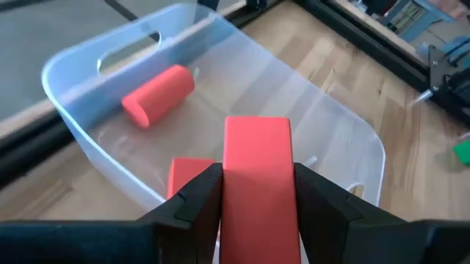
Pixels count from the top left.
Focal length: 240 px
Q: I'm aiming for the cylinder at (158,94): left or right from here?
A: left
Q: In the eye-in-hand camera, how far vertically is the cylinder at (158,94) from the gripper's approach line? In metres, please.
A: up: 0.019
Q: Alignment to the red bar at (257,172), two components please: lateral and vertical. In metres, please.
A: left: 0.002, up: 0.008
